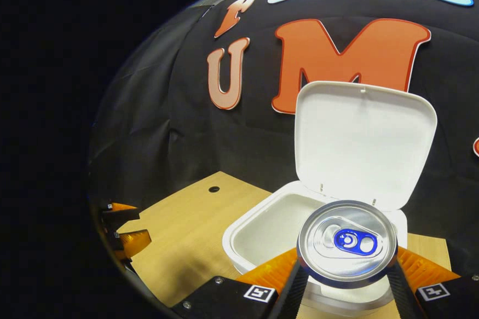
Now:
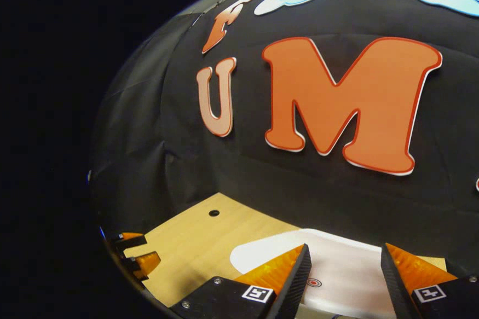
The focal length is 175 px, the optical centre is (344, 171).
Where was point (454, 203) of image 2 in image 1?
[452, 168]
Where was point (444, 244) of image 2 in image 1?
[445, 220]
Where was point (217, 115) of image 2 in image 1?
[225, 90]
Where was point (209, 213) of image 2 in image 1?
[209, 190]
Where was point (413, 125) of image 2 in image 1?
[408, 86]
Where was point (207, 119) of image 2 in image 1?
[214, 94]
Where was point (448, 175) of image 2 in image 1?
[444, 137]
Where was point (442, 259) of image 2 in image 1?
[443, 241]
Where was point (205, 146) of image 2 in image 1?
[210, 122]
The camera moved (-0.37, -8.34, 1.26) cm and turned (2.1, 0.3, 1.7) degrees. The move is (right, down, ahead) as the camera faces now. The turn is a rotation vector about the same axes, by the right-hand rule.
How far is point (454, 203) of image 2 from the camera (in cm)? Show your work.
Match in image 1: (452, 168)
Lens distortion: too large to triangulate
Estimated depth ≈ 32.7 cm
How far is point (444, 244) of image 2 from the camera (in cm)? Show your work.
Match in image 1: (445, 220)
Lens distortion: too large to triangulate
Estimated depth ≈ 40.0 cm
